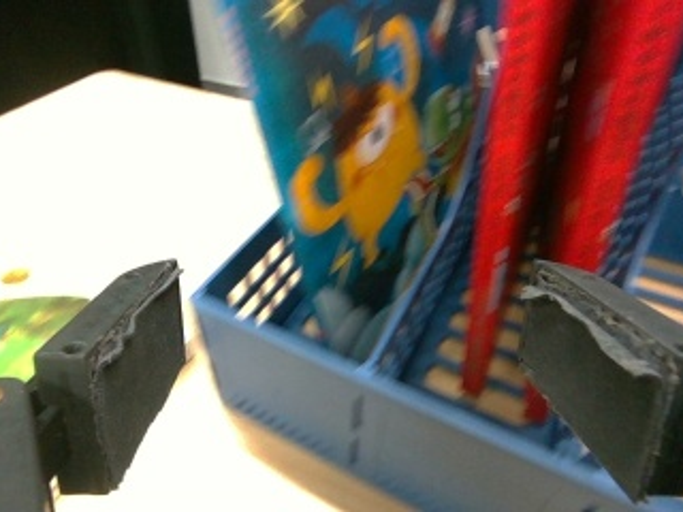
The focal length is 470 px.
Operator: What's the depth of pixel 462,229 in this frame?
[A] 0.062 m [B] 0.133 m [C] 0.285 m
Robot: C
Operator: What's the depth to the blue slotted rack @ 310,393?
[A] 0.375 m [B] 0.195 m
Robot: B
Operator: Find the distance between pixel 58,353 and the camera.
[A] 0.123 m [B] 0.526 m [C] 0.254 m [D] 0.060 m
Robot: D
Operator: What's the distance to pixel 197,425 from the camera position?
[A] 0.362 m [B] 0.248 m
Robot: B
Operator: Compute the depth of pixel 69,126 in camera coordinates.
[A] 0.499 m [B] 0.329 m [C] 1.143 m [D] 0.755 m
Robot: A
